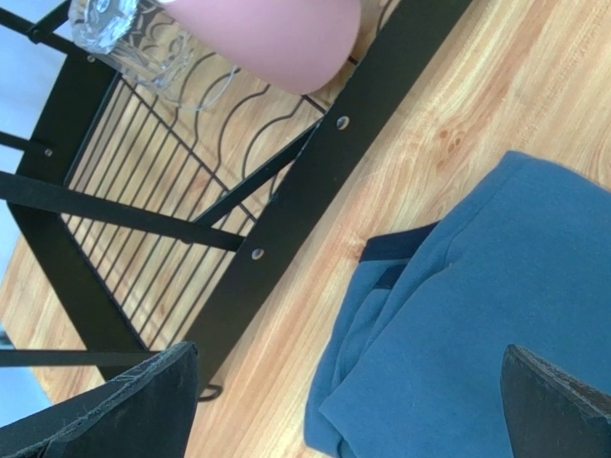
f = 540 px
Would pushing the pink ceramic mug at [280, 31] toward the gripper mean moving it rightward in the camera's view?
Yes.

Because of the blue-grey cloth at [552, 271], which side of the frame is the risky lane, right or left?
Right.

